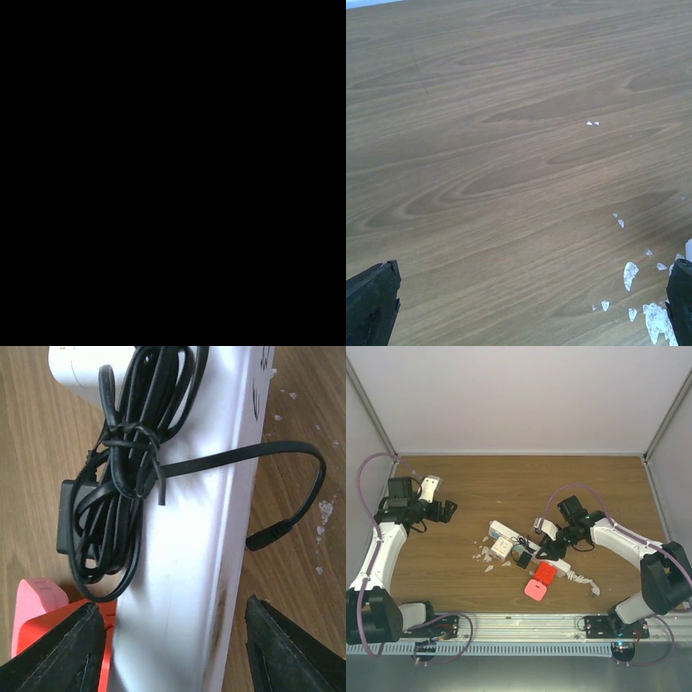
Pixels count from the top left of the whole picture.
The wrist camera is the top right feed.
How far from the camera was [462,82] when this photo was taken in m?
0.35

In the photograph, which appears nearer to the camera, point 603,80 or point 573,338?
point 573,338

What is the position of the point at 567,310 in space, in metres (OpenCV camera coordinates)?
(0.044, 0.128, 0.264)

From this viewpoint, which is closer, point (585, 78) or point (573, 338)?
point (573, 338)

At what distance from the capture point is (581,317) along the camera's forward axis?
262mm

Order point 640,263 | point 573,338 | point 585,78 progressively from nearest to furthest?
point 573,338, point 640,263, point 585,78

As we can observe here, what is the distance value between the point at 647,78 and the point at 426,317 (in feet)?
1.26

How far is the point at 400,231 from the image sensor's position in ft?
0.91

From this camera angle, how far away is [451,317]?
254 mm

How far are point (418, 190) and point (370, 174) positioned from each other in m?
0.05

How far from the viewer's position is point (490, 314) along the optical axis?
257mm

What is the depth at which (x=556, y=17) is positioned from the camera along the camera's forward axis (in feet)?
1.36

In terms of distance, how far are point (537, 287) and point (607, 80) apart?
0.27m

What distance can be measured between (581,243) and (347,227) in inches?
8.93

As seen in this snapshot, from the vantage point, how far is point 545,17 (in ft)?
1.35

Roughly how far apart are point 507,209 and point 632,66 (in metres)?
0.27

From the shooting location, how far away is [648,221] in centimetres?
30.5

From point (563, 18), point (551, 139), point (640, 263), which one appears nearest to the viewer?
point (640, 263)

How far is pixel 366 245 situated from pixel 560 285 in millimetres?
186

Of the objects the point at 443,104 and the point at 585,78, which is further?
the point at 585,78

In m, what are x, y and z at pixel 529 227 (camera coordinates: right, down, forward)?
(0.011, 0.055, 0.291)

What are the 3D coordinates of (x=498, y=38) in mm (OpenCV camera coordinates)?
(-27, -179, 387)

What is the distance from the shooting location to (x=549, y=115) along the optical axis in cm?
34.6
